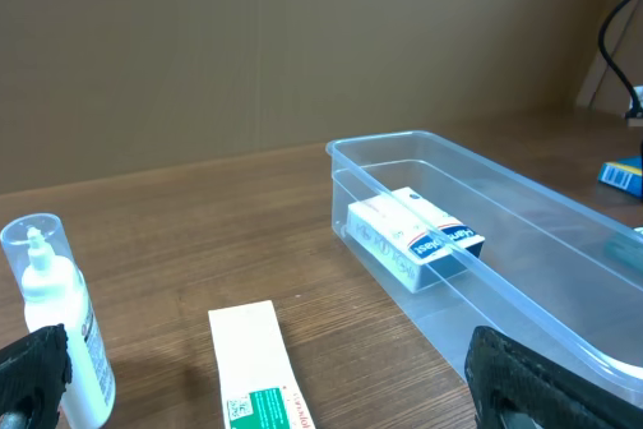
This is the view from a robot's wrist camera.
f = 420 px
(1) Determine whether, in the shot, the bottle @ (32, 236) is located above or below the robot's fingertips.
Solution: Above.
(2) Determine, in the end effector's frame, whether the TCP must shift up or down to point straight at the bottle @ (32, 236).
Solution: Down.
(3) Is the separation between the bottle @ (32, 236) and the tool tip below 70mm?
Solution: No.
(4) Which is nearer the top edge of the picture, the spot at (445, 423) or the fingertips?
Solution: The fingertips.
